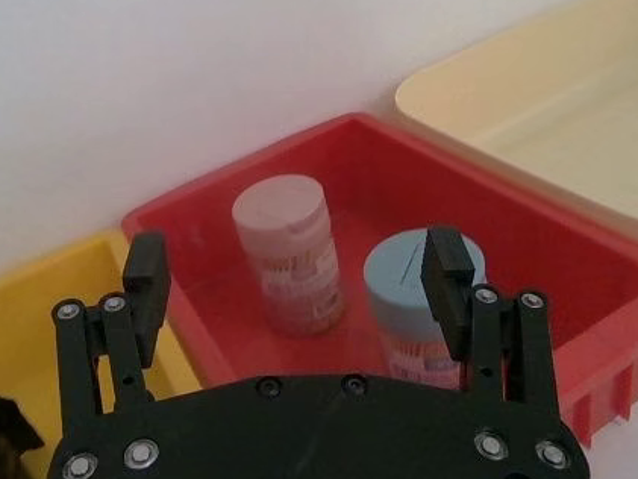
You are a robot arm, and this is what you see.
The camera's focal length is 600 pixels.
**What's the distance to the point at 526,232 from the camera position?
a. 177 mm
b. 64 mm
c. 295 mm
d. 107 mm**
c. 295 mm

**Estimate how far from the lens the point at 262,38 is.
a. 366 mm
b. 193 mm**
a. 366 mm

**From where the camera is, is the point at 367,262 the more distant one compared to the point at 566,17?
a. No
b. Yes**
a. No

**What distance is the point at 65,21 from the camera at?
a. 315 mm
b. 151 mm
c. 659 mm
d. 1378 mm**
a. 315 mm

